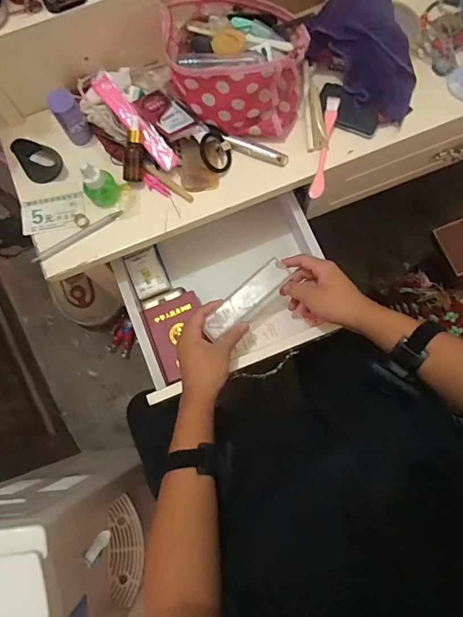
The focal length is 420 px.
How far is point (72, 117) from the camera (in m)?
0.559
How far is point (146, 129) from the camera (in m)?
0.562
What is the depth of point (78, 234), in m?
0.573
